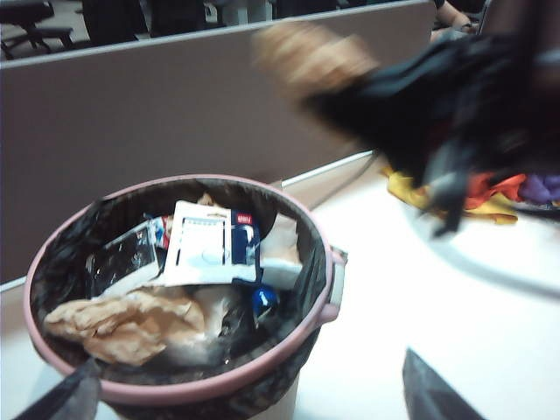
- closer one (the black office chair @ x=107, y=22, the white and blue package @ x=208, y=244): white and blue package
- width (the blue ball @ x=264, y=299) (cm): 2.3
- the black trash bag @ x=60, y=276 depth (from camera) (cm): 32.8
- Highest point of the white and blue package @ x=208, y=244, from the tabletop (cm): 25.4
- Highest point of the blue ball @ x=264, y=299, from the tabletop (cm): 23.8
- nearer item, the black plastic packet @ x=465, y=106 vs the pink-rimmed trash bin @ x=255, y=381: pink-rimmed trash bin
